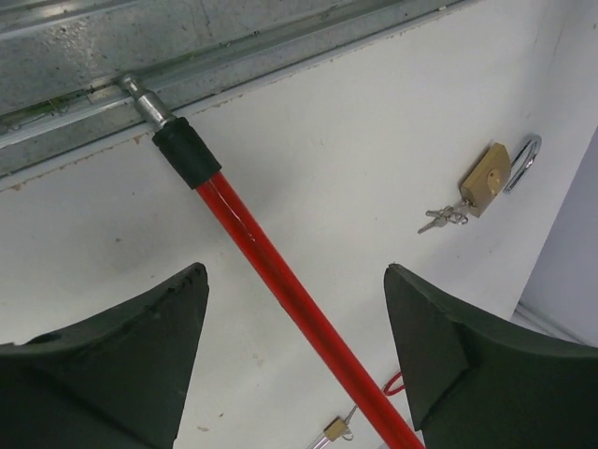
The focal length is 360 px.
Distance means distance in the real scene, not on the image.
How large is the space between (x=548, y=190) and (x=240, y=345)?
1.595 ft

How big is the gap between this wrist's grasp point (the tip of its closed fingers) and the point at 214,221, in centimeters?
6.3

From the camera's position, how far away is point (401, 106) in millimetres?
233

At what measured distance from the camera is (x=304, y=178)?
0.213 m

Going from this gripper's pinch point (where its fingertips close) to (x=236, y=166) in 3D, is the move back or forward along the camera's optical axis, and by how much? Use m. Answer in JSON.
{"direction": "forward", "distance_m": 0.032}

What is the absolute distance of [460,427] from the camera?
8.2cm

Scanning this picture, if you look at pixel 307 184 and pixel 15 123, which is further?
pixel 307 184

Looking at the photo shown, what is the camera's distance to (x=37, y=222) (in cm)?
14.0

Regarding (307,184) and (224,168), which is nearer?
(224,168)

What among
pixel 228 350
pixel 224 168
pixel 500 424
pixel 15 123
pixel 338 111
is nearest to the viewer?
pixel 500 424

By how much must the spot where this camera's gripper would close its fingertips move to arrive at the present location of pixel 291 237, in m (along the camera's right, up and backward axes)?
(-0.005, 0.011, -0.083)

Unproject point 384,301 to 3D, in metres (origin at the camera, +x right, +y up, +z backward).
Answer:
(0.084, -0.074, -0.361)

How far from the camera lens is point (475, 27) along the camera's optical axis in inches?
9.35

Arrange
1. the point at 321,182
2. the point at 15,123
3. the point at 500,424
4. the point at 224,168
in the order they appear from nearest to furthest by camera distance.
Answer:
1. the point at 500,424
2. the point at 15,123
3. the point at 224,168
4. the point at 321,182

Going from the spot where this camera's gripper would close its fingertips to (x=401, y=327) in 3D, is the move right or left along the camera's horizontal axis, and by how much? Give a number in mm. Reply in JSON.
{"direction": "right", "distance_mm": 37}

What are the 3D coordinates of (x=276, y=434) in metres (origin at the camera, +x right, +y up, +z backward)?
(-0.025, -0.210, -0.366)

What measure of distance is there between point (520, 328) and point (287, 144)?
0.464ft

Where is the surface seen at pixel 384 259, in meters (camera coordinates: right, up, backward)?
(0.074, -0.028, -0.319)

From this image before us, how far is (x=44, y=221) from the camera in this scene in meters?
0.141

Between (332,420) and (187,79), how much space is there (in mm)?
427

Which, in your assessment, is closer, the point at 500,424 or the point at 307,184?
the point at 500,424

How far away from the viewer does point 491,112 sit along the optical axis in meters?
0.305

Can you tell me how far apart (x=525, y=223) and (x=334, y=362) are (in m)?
0.487

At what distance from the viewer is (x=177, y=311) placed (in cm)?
11.1

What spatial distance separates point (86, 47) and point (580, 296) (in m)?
0.904

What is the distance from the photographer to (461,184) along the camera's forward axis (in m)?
0.336

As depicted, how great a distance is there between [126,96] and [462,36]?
0.692ft
